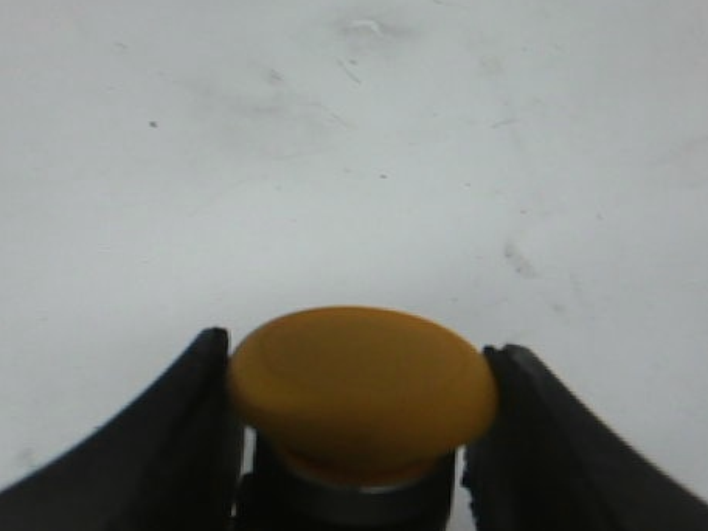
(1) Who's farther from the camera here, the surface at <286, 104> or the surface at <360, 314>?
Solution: the surface at <286, 104>
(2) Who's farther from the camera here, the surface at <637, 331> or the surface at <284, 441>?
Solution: the surface at <637, 331>
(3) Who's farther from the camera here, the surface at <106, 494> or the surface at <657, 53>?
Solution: the surface at <657, 53>
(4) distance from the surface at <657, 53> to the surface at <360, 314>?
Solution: roughly 23.6 cm
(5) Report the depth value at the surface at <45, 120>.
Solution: roughly 27.7 cm
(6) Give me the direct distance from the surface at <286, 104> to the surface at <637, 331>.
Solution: roughly 15.7 cm
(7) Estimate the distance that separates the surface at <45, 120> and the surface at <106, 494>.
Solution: roughly 23.3 cm
